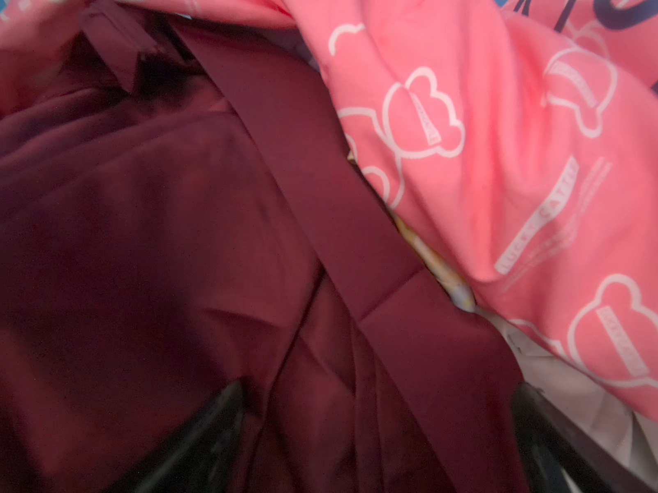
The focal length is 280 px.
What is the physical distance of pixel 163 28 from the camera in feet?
0.408

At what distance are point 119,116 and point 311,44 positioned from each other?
80 millimetres

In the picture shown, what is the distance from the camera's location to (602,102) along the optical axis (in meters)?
0.077

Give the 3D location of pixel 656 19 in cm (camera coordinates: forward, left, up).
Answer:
(7.9, -11.8, 7.8)

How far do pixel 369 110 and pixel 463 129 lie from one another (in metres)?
0.033

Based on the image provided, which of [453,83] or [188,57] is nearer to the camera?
[453,83]

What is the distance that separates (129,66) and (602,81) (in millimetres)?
171

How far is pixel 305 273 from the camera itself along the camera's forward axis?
4.09 inches

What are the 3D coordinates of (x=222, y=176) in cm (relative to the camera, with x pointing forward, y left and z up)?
(11.3, 4.0, 2.5)

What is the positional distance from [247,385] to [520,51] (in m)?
0.149

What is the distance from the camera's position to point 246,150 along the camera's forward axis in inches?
4.63

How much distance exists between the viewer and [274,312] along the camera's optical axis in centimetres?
10.2

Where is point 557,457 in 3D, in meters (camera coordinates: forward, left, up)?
(0.062, -0.058, -0.050)

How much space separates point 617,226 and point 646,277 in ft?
0.056

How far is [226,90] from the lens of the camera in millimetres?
116

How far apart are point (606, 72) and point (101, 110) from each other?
0.189m

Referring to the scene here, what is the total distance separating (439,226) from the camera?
0.310 feet

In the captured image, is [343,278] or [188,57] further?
[188,57]

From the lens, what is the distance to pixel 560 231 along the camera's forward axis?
0.257 feet

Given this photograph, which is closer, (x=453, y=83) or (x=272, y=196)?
(x=453, y=83)

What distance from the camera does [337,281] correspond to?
0.097 meters
